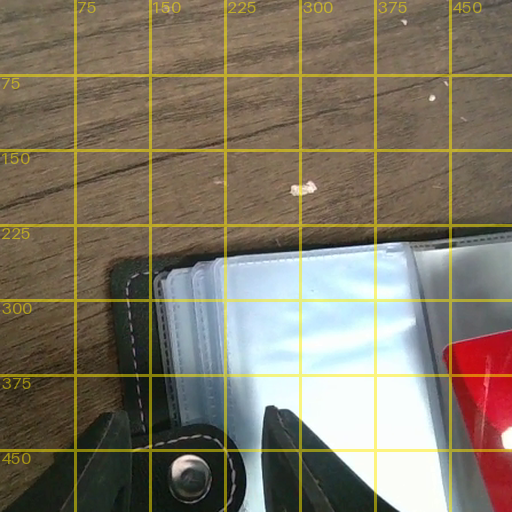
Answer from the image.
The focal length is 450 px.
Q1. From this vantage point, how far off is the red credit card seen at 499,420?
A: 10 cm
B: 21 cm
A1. A

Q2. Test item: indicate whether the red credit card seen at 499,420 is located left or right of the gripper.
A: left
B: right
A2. B

